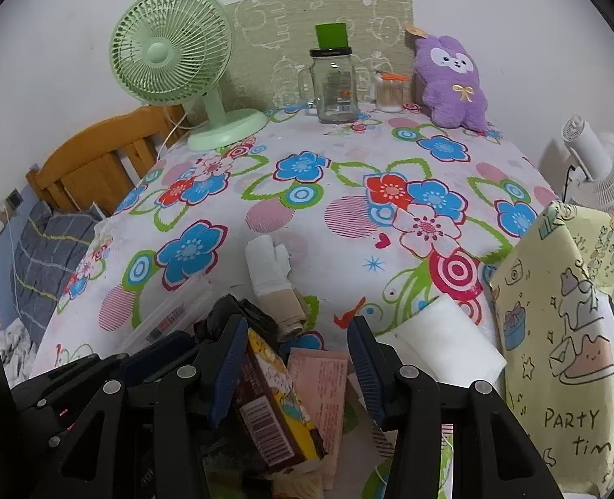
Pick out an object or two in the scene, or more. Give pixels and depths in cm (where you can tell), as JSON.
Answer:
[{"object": "yellow printed bag", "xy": [560, 347]}, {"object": "pink packet", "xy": [320, 385], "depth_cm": 14.3}, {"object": "white fan", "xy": [594, 157]}, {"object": "folded white cloth", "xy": [446, 339], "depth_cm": 13.4}, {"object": "purple plush toy", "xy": [455, 86], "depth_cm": 33.5}, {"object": "beige roll", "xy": [287, 305], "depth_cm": 17.8}]

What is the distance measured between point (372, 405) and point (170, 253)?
254 millimetres

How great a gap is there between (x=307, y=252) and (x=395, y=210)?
0.099m

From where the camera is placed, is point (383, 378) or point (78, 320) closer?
point (383, 378)

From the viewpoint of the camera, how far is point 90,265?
26.8 cm

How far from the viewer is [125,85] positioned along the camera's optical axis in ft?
0.959

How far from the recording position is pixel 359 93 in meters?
0.488

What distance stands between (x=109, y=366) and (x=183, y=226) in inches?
8.18

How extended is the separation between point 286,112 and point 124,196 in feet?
2.069

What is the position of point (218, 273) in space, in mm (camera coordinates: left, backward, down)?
(80, -227, 21)

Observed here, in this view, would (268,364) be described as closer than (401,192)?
Yes

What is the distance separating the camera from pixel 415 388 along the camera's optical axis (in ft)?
0.216

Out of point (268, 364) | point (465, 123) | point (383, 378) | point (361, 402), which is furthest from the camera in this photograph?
point (465, 123)

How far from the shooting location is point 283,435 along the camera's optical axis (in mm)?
85

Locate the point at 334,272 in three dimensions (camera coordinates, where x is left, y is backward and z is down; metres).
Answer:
(-0.023, -0.211, 0.019)

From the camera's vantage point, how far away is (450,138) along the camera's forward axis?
1.151ft

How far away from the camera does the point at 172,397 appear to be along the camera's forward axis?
0.195 ft

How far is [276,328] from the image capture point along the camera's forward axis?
0.537 ft
